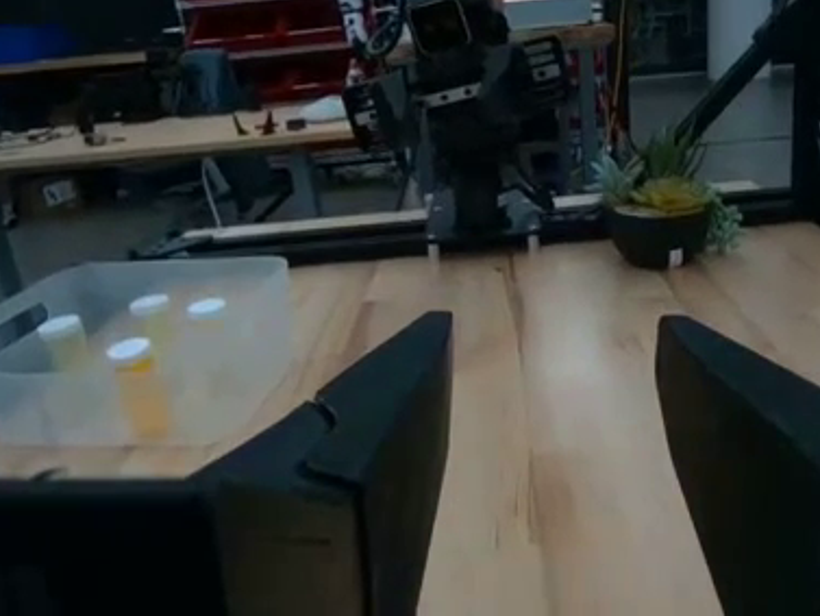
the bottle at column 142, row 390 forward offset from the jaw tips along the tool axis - 0.291 metres.
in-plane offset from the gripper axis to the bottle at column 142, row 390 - Left 0.243 metres, down 0.195 metres.
